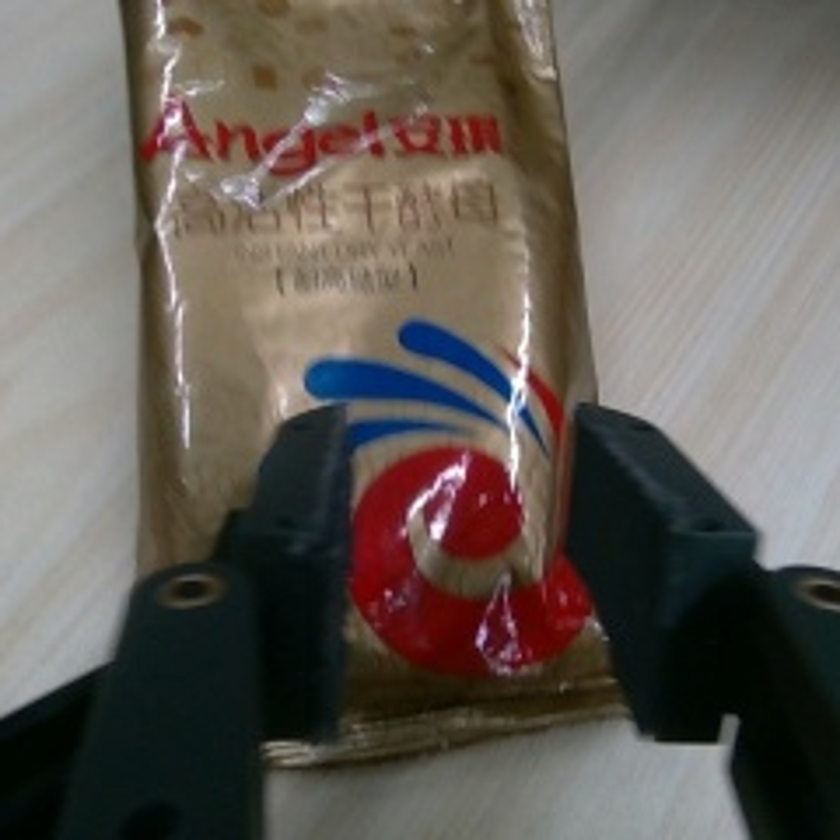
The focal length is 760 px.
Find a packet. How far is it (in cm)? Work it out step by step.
Location: (362, 264)
Edges: (145, 387), (589, 354)
Size in pixels = sqrt((589 - 145)^2 + (387 - 354)^2) = 445 px
Physical size ≈ 7.6 cm
Depth = focal length * physical size / size in pixels = 760 * 7.6 / 445 = 13.0 cm
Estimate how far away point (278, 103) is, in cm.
14.0
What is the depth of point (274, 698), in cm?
7.4
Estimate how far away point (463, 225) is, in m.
0.136
